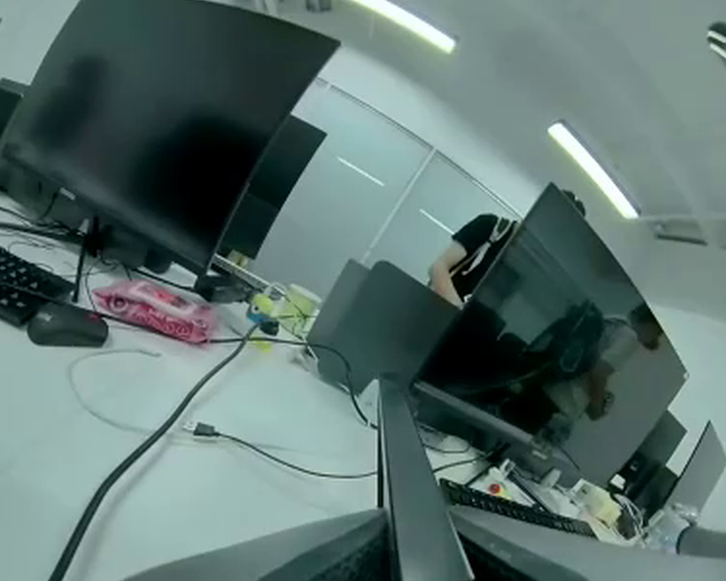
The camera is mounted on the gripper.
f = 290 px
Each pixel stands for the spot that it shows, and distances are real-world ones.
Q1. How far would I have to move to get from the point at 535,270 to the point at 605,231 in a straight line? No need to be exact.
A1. 13 ft

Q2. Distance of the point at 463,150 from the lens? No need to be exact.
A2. 10 ft

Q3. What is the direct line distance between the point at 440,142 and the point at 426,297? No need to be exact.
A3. 10 ft

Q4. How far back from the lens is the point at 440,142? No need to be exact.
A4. 10 ft

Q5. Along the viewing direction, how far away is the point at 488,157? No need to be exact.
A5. 10 ft

